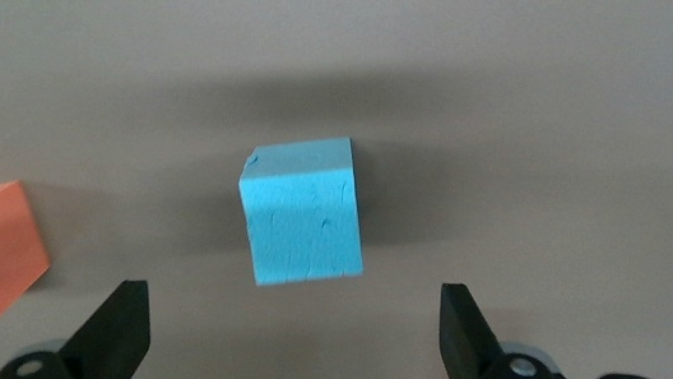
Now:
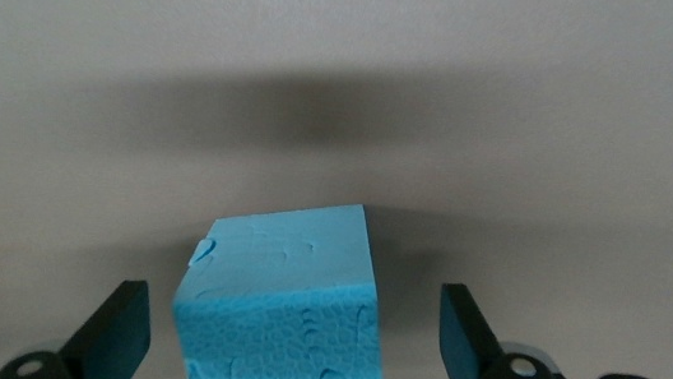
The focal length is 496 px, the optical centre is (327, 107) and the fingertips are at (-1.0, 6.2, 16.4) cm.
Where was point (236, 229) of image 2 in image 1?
[269, 150]
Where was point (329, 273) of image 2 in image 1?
[326, 166]
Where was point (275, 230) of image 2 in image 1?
[294, 150]
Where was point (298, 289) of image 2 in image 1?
[308, 173]
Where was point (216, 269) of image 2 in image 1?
[260, 167]
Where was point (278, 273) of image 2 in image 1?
[297, 167]
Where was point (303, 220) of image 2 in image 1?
[311, 145]
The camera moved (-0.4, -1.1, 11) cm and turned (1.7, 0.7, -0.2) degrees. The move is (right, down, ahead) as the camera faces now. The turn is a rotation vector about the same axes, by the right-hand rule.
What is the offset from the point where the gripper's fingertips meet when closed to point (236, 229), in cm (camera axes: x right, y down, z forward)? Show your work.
In image 1: (269, 150)
Lens distortion: small
Corrected for the turn = (269, 150) rotated by (-1.7, -0.7, 0.2) degrees = (262, 165)
Disparity in y = 165 - 229 = -64 px
Pixels from centre = 165 - 107 = 58 px
Depth = (focal length * move down - pixels from centre * move ahead) / disparity = (496 * (-1.1) - 58 * 11) / (-64) = (-545.6 - 638) / (-64) = -1183.6 / (-64) = 18.5 cm
Right of the camera = (x - centre x) * depth / focal length = (236 - 327) * 18.5 / 496 = -3.4 cm
Down from the camera = (y - centre y) * depth / focal length = (229 - 107) * 18.5 / 496 = 4.6 cm
Offset = (right, down, depth) - fingertips = (-3.4, 4.6, 18.5) - (-1.0, 6.2, 16.4) = (-2.4, -1.6, 2.1) cm
Between the fingers? no
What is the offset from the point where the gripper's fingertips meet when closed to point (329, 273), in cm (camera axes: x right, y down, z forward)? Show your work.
In image 1: (326, 166)
Lens distortion: small
Corrected for the turn = (326, 166) rotated by (-1.7, -0.7, 0.2) degrees = (320, 181)
Disparity in y = 181 - 273 = -92 px
Pixels from centre = 181 - 107 = 74 px
Depth = (focal length * move down - pixels from centre * move ahead) / disparity = (496 * (-1.1) - 74 * 11) / (-92) = (-545.6 - 814) / (-92) = -1359.6 / (-92) = 14.8 cm
Right of the camera = (x - centre x) * depth / focal length = (329 - 327) * 14.8 / 496 = 0.1 cm
Down from the camera = (y - centre y) * depth / focal length = (273 - 107) * 14.8 / 496 = 5.0 cm
Offset = (right, down, depth) - fingertips = (0.1, 5.0, 14.8) - (-1.0, 6.2, 16.4) = (1.1, -1.2, -1.6) cm
Between the fingers? maybe
